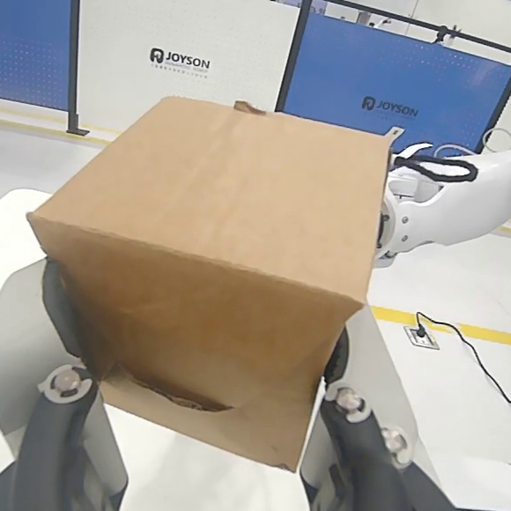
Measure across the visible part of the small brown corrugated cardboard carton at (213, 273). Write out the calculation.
Real size ≈ 7.5 cm
Edge pixels: (34, 231), (357, 308)
Apparent size = sqrt((357 - 34)^2 + (308 - 231)^2) = 332 px
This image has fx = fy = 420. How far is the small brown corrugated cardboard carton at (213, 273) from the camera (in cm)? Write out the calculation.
Depth = focal length * real size / apparent size = 420 * 7.5 / 332 = 9.5 cm
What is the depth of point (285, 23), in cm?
258.3
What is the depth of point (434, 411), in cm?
140.4
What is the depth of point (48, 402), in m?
0.08
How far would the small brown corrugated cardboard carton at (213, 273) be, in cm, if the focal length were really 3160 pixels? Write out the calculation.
Depth = focal length * real size / apparent size = 3160 * 7.5 / 332 = 71.4 cm
